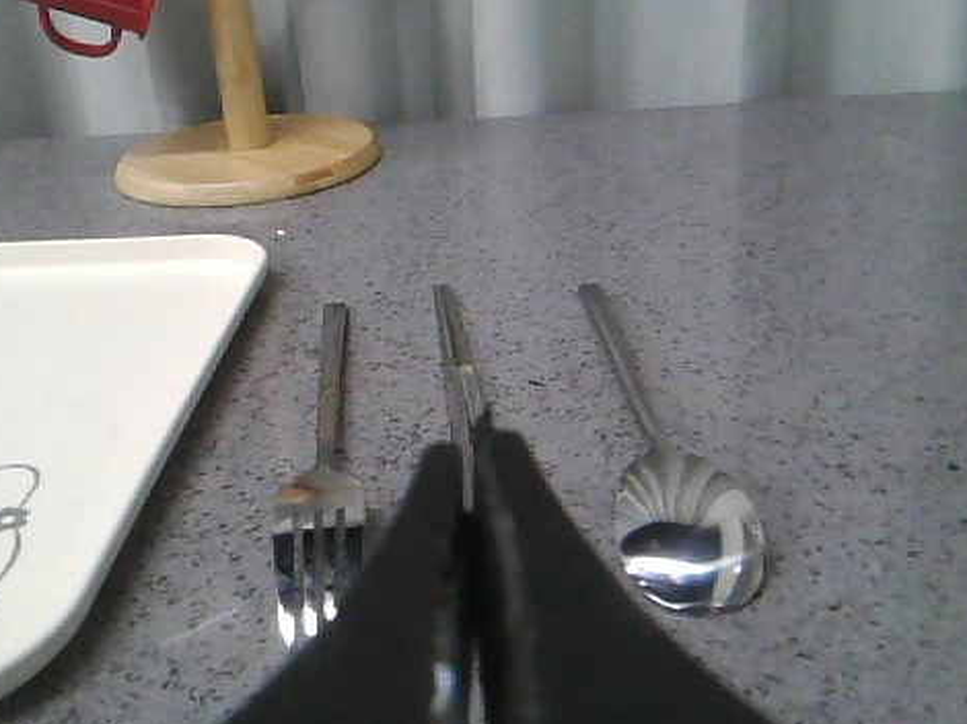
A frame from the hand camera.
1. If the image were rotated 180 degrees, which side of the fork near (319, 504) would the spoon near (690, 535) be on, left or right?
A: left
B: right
A
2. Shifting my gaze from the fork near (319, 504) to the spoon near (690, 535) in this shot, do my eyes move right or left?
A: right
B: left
A
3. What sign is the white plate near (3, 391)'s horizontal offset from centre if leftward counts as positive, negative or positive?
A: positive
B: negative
A
